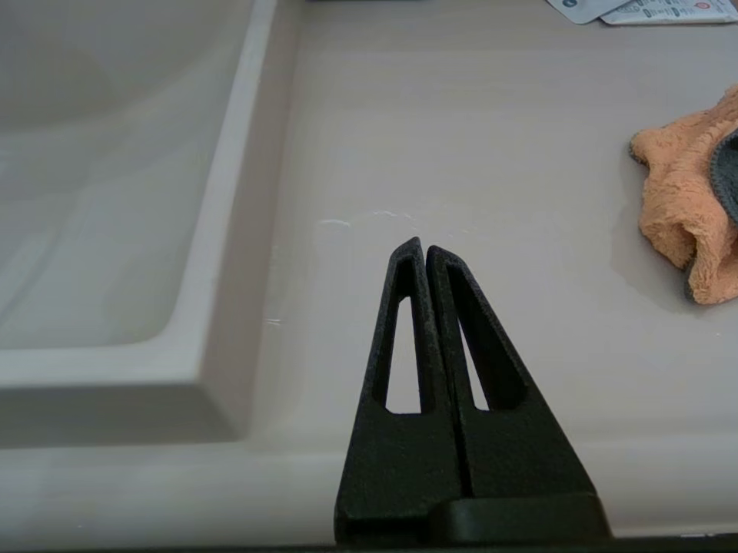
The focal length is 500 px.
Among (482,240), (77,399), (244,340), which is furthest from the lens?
(482,240)

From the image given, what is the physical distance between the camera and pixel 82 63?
1.297ft

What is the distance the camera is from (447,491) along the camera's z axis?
6.8 centimetres

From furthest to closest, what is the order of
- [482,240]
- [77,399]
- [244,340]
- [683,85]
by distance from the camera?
[683,85], [482,240], [244,340], [77,399]

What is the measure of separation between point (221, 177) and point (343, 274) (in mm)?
80

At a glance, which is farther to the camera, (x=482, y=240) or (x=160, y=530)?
(x=482, y=240)

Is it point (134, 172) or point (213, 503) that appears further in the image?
point (134, 172)

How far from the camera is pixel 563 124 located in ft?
1.08

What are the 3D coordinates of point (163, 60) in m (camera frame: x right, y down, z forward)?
(-0.159, -0.167, 0.388)

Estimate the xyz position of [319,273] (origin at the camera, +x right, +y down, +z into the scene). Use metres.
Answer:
(-0.027, -0.001, 0.273)

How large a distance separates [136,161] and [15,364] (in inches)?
8.72

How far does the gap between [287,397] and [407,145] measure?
0.18 metres

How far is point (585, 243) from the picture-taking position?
27.4 centimetres

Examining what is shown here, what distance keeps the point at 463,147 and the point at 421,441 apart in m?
0.28

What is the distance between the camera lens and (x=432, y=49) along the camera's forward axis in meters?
0.38

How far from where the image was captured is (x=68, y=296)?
11.97 inches

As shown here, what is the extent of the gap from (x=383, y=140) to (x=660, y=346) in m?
0.20

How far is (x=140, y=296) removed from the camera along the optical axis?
293 millimetres

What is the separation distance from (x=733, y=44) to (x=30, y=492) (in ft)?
1.75

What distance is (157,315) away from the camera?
28.3 cm

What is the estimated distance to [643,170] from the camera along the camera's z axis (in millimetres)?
303

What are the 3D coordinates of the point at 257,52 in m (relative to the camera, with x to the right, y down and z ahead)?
(-0.066, -0.132, 0.294)

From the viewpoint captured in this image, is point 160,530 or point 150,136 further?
point 150,136
